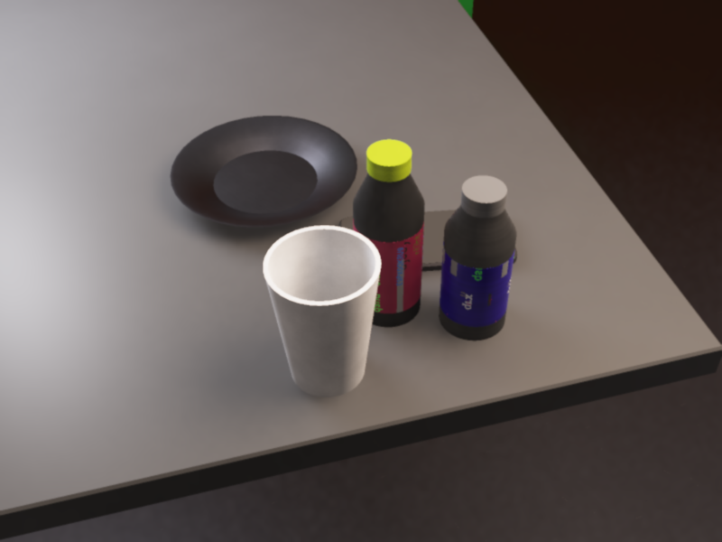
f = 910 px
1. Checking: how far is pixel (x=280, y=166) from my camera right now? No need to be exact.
Around 0.83 metres.
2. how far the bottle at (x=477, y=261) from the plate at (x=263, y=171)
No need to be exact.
Around 0.28 metres.
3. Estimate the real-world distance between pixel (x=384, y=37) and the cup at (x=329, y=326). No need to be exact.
Around 0.53 metres.
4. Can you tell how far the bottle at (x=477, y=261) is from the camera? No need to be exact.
Around 0.62 metres.
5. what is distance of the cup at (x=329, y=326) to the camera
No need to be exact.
Around 0.58 metres.
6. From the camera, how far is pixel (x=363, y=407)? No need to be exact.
Around 0.63 metres.
